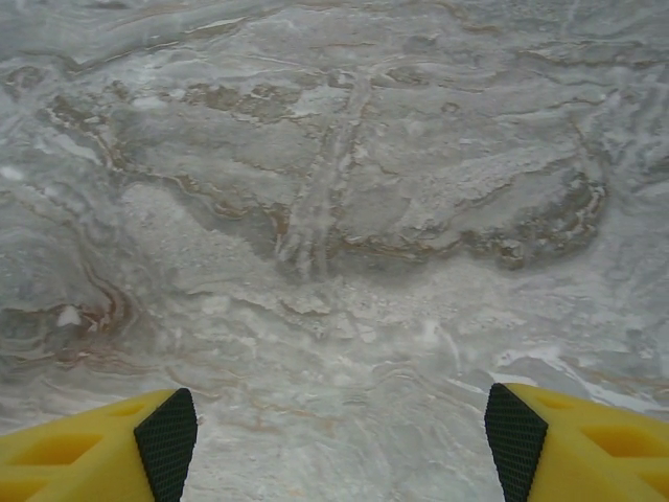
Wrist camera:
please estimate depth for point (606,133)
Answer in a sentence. Point (606,133) is at a depth of 327 millimetres.
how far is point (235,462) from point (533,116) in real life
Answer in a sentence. The Euclidean distance from point (533,116) to point (235,462) measures 361 millimetres.
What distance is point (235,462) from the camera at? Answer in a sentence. Along the camera's viewing axis, point (235,462) is 291 millimetres out.
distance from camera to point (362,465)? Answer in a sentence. Relative to the camera, point (362,465) sits at a depth of 278 millimetres.
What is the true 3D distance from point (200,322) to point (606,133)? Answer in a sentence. The actual distance between point (200,322) and point (606,133) is close to 363 millimetres.
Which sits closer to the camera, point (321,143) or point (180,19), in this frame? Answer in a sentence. Between point (180,19) and point (321,143), the nearer to the camera turns out to be point (321,143).
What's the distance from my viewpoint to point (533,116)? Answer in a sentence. The camera is separated from point (533,116) by 342 millimetres.
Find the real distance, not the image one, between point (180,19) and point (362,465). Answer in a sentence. A string stretched from point (180,19) to point (362,465) would measure 474 millimetres.
